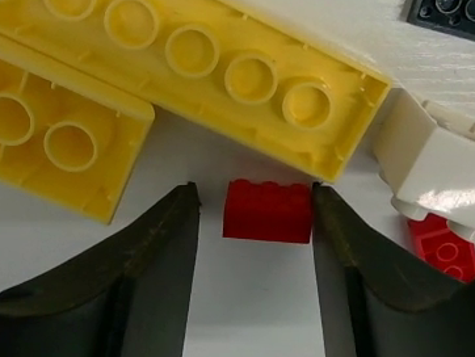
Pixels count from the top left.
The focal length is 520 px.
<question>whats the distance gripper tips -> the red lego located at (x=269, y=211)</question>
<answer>1.2 centimetres</answer>
